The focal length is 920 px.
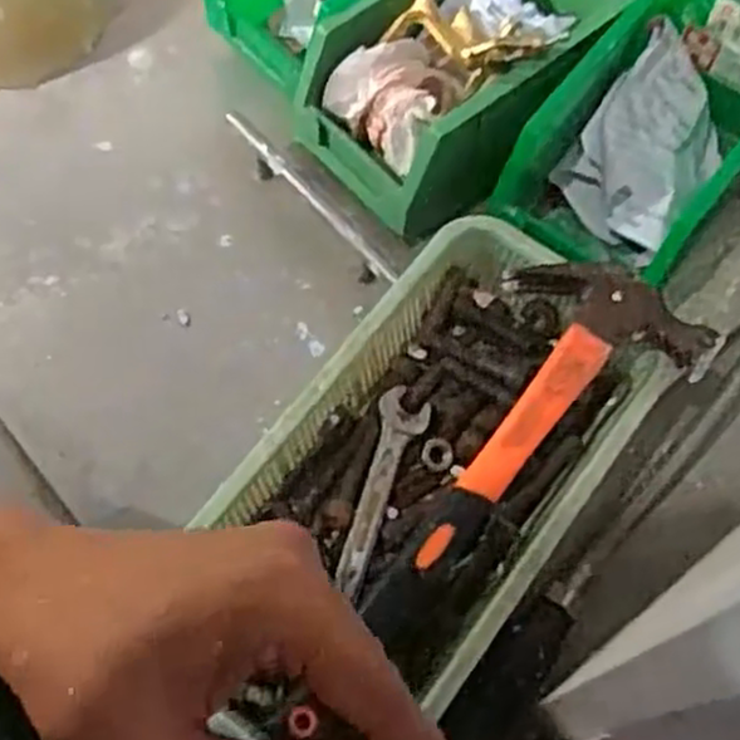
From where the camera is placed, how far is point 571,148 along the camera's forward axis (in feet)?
1.709

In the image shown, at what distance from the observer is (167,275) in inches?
20.73

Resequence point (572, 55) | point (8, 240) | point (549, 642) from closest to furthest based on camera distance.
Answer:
point (549, 642) → point (572, 55) → point (8, 240)

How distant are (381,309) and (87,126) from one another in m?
0.237

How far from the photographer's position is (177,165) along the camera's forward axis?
1.811 ft

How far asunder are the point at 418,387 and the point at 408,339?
26 mm

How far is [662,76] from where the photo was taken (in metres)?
0.508

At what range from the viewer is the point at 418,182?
1.644 feet

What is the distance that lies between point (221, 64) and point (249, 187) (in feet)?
0.309

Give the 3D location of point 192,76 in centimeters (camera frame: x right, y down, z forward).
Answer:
(-11.2, -18.5, 58.3)

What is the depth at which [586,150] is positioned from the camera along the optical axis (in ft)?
1.695

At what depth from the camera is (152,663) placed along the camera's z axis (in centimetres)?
24.3

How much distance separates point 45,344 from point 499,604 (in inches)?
11.33

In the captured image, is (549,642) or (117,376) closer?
(549,642)

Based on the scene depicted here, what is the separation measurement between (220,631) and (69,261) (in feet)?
1.120

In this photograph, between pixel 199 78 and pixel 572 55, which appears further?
pixel 199 78

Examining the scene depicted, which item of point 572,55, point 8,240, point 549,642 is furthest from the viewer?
point 8,240

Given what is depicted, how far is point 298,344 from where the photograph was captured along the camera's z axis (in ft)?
1.669

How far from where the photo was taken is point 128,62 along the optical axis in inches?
23.24

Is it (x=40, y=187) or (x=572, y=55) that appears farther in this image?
(x=40, y=187)

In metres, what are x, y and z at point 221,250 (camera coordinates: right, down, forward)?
(-0.086, -0.069, 0.534)

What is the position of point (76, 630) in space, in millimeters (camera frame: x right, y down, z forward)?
(-80, 71, 245)

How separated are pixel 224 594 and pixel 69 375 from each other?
29.3 cm
